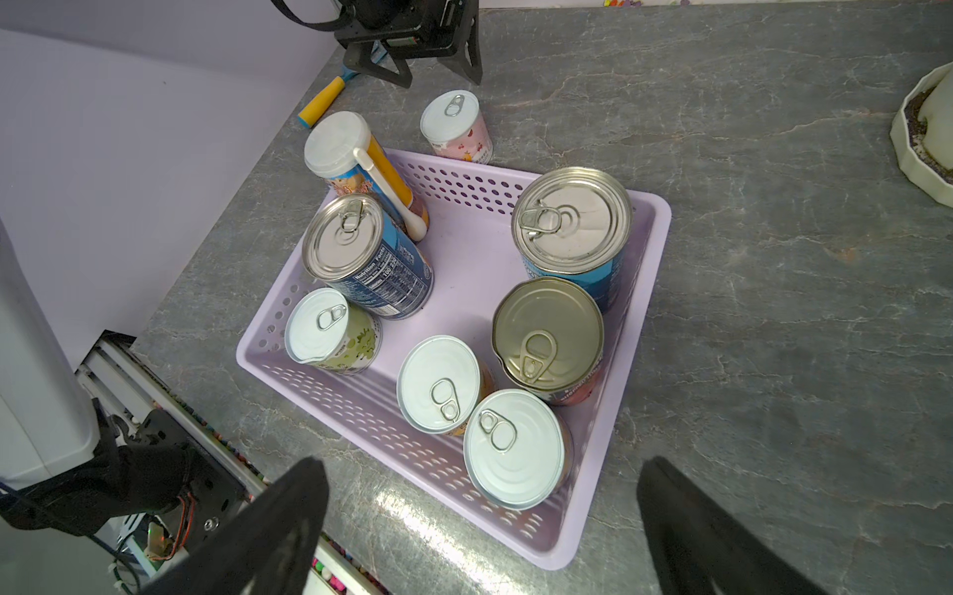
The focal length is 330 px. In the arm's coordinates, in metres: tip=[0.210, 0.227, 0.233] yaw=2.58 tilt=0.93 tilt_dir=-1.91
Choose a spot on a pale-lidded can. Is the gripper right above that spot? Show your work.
Pale-lidded can: pixel (571, 224)
Where the gripper would land: (542, 468)
Gap right in the picture ≈ 0.037 m
Gap up in the picture ≈ 0.148 m
Picture right, in the arm's axes = (cos(yaw), sin(yaw)) = (cos(2.58), sin(2.58)) = (-0.846, 0.533)
Picture up, in the arm's axes = (-sin(yaw), cos(yaw)) = (-0.533, -0.846)
Move = gap right × picture right + gap up × picture up = 0.037 × (-0.846, 0.533) + 0.148 × (-0.533, -0.846) = (-0.110, -0.105) m
Target = tip + move = (0.210, 0.227) + (-0.110, -0.105) = (0.100, 0.122) m
Length of the move = √((-0.110)² + (-0.105)²) = 0.152 m
Lined up (within 0.02 m)? 0.152 ≥ 0.02, so no
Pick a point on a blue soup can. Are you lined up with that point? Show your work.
Blue soup can: pixel (359, 253)
Where the gripper would land: (542, 468)
Gap right in the picture ≈ -0.140 m
Gap up in the picture ≈ 0.154 m
Picture right, in the arm's axes = (cos(yaw), sin(yaw)) = (cos(2.58), sin(2.58)) = (-0.846, 0.533)
Picture up, in the arm's axes = (-sin(yaw), cos(yaw)) = (-0.533, -0.846)
Move = gap right × picture right + gap up × picture up = -0.140 × (-0.846, 0.533) + 0.154 × (-0.533, -0.846) = (0.036, -0.205) m
Target = tip + move = (0.210, 0.227) + (0.036, -0.205) = (0.246, 0.022) m
Length of the move = √(0.036² + (-0.205)²) = 0.208 m
Lined up (within 0.02 m)? 0.208 ≥ 0.02, so no
